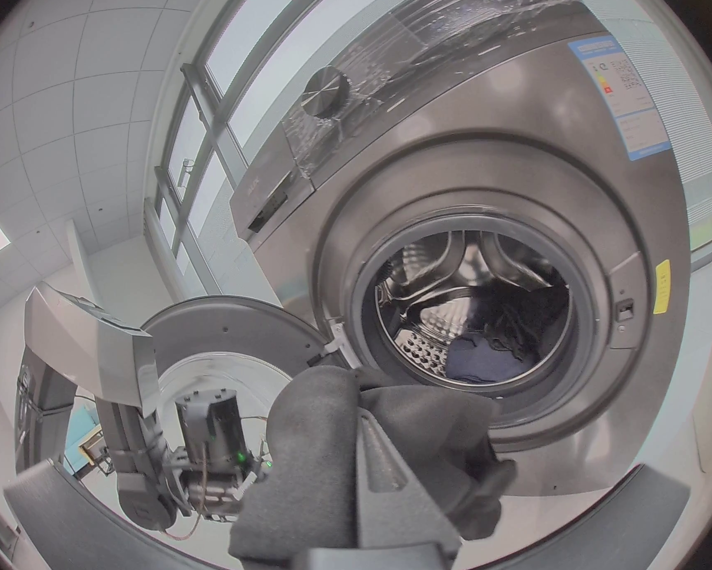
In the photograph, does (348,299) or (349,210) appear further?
(348,299)

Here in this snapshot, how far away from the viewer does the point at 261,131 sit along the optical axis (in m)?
1.143

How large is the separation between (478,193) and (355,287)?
0.599ft

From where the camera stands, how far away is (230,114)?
1.169 metres

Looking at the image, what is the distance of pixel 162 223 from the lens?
2.337 meters

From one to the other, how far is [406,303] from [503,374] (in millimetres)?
333

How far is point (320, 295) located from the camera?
1.116ft

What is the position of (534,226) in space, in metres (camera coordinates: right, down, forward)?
(0.159, -0.053, 0.157)

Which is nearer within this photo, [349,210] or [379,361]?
[349,210]

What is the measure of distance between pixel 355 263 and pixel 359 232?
0.042 metres

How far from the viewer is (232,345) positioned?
27.9 centimetres

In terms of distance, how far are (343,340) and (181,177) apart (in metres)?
2.439

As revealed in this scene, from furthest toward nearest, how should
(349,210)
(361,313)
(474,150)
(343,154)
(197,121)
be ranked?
(197,121), (361,313), (349,210), (343,154), (474,150)

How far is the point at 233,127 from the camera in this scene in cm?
123.5

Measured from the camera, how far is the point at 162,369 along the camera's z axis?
23.8cm

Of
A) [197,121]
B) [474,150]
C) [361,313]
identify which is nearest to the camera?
[474,150]

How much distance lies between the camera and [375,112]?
176mm

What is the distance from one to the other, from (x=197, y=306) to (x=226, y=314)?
0.156 ft

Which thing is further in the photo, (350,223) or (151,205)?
(151,205)

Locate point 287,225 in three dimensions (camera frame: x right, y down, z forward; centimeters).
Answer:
(-10.1, -8.9, 30.4)

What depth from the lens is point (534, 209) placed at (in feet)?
0.505

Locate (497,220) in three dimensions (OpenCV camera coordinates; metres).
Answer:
(0.127, -0.059, 0.171)

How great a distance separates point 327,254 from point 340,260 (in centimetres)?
2.1
